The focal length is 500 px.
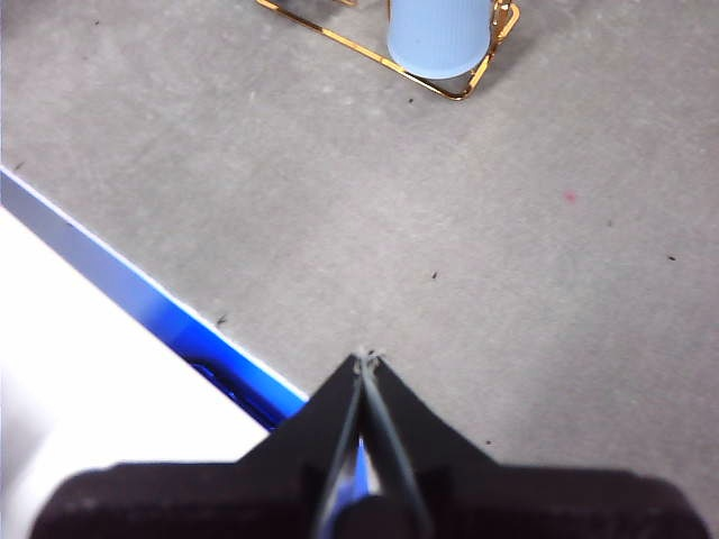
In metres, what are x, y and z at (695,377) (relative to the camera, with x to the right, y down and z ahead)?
(0.234, 0.079, 0.364)

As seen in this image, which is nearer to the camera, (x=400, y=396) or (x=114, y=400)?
(x=400, y=396)

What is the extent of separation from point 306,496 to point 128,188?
0.402m

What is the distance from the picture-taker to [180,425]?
0.336m

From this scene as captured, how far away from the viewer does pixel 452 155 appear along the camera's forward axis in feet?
1.399

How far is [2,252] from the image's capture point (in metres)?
0.378

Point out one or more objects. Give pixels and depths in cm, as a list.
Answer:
- cup (440, 34): 37.0 cm

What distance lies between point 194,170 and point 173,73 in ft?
0.334

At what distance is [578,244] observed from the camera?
0.399 metres

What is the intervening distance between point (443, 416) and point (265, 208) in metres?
0.208

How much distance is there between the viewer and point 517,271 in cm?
39.0

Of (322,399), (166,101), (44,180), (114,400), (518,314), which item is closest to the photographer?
(322,399)

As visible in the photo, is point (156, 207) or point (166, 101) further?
point (166, 101)

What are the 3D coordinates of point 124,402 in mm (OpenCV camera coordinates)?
(-163, 90, 339)

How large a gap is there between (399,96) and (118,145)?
241 millimetres

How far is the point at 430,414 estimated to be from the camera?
0.098 m

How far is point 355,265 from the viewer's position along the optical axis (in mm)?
389

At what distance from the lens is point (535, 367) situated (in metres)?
0.364
